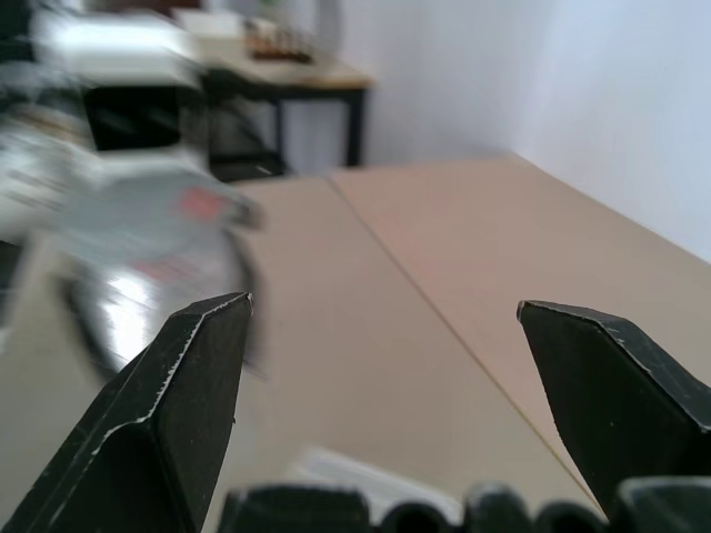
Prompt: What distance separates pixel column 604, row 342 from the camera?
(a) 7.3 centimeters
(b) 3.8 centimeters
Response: (a)

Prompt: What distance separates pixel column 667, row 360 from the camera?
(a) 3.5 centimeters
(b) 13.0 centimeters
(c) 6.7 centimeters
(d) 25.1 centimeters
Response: (c)

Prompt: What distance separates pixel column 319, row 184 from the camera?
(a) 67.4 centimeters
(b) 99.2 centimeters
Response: (a)

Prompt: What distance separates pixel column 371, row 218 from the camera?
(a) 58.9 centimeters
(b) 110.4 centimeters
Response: (a)

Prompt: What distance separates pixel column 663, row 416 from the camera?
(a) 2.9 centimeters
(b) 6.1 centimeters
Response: (b)

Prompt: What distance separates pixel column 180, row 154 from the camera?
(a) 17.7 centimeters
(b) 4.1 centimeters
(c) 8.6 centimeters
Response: (a)

